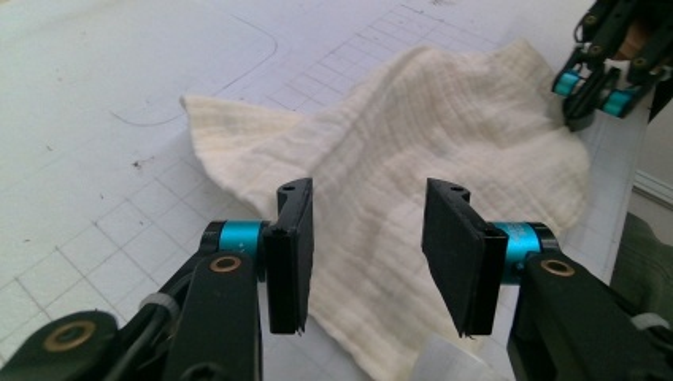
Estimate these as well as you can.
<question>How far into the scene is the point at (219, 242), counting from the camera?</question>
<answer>That's 8.0 cm.</answer>
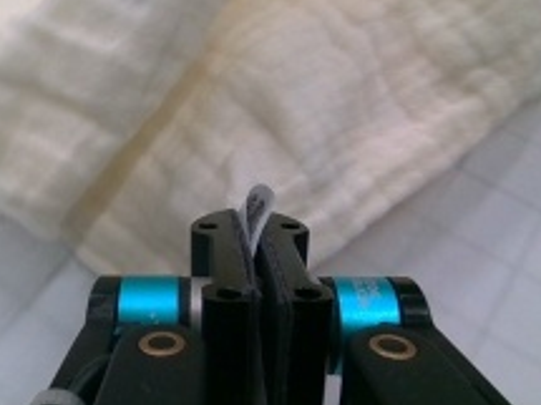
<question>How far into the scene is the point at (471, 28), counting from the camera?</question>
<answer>That's 15.6 cm.</answer>
